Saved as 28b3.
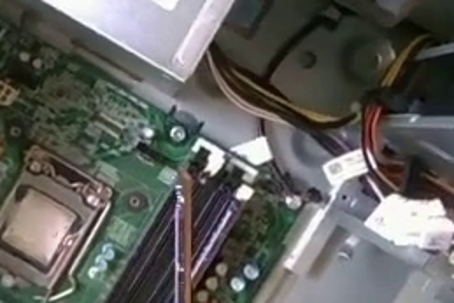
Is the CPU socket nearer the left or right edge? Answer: left
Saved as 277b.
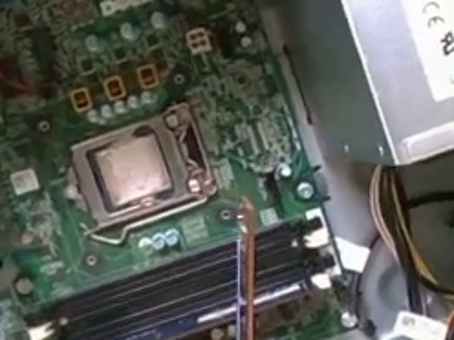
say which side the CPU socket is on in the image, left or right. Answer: left
